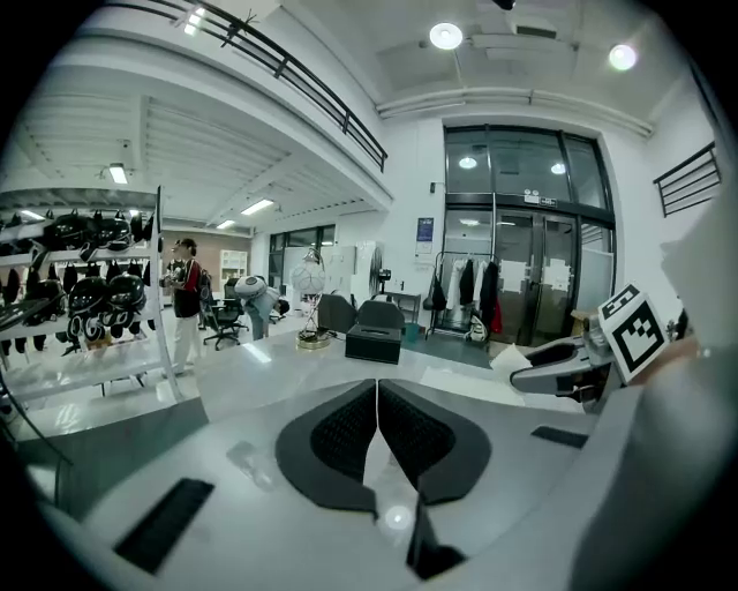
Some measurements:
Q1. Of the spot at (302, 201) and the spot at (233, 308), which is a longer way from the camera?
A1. spot at (302, 201)

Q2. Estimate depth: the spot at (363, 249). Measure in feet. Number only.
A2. 10.4

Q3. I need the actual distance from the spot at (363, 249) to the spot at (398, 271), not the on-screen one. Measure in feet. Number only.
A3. 2.5

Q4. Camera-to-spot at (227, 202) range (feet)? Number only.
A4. 9.3

